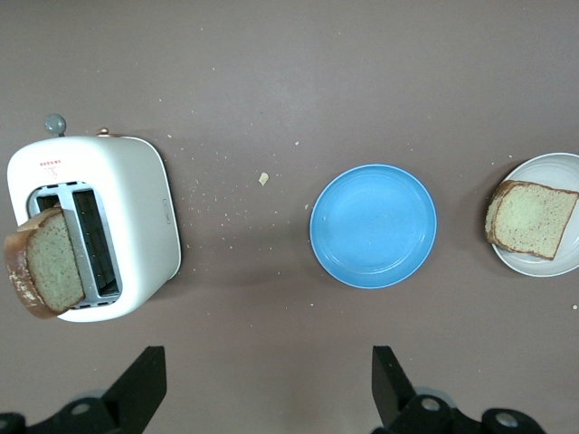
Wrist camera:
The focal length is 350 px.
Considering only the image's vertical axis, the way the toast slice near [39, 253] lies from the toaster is down.
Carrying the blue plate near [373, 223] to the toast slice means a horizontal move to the left in the frame.
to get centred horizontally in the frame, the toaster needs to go right.
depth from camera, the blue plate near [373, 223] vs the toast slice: farther
